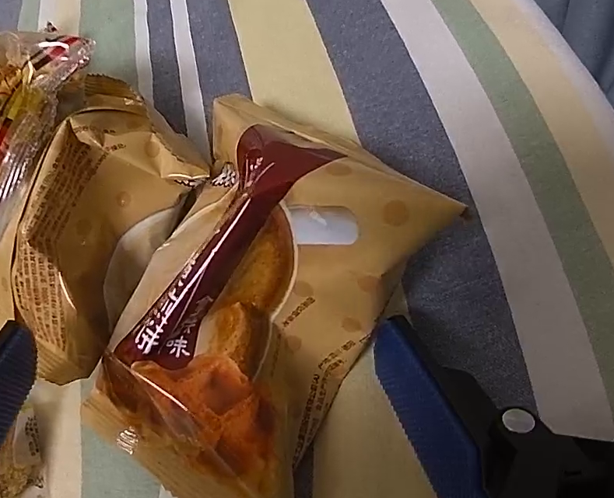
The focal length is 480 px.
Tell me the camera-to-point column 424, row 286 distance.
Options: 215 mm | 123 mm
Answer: 123 mm
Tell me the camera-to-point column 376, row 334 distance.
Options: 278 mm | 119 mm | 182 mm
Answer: 119 mm
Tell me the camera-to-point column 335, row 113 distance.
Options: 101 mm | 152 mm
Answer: 152 mm
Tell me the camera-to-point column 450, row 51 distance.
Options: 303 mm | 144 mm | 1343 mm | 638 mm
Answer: 144 mm
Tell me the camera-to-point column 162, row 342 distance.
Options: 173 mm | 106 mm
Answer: 106 mm
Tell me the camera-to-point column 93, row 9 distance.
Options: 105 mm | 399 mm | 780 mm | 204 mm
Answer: 204 mm
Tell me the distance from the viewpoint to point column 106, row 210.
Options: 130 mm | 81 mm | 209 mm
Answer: 130 mm
